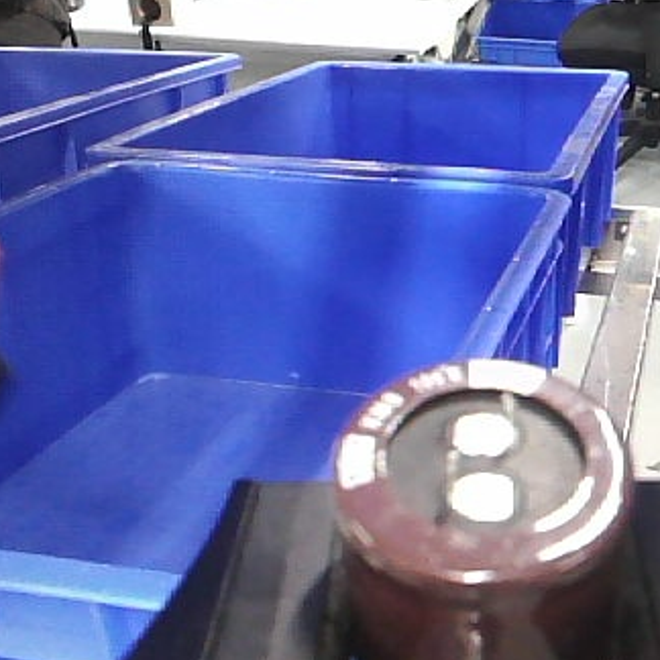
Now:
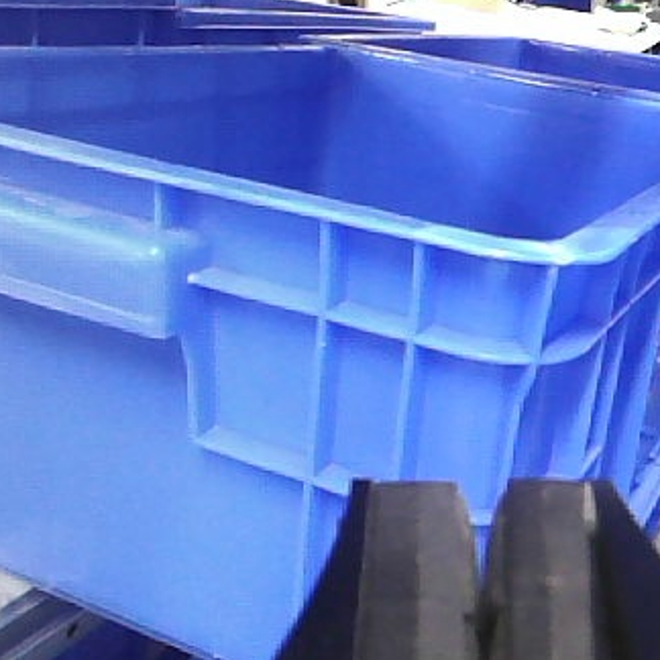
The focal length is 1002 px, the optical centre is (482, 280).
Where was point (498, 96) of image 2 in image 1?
[299, 193]
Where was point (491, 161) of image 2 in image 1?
[306, 257]
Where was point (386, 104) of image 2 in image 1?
[189, 214]
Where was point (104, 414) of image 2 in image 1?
out of view
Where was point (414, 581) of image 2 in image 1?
on the gripper
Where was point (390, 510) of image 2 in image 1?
on the gripper
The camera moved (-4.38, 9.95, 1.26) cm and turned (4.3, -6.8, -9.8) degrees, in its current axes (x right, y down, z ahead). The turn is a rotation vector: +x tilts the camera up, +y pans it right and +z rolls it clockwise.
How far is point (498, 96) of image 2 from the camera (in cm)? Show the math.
In image 1: (299, 193)
Lens distortion: small
With the camera's turn undone = (299, 193) rotated by (-4.3, 6.8, 9.8) degrees = (431, 250)
Shift in y = 250 - 96 = 154 px
Pixels from centre = 250 - 280 = -30 px
Depth = (focal length × move down - pixels from centre × move ahead) / shift = (1002 × 9.95 - (-30) × 1.26) / 154 = (9969.9 - (-37.8)) / 154 = 10007.7 / 154 = 65.0 cm
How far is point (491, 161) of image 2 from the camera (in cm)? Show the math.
In image 1: (306, 257)
Lens distortion: small
With the camera's turn undone = (306, 257) rotated by (-4.3, 6.8, 9.8) degrees = (426, 313)
Shift in y = 313 - 161 = 152 px
Pixels from centre = 313 - 280 = 33 px
Depth = (focal length × move down - pixels from centre × move ahead) / shift = (1002 × 9.95 - 33 × 1.26) / 152 = (9969.9 - 41.58) / 152 = 9928.32 / 152 = 65.3 cm
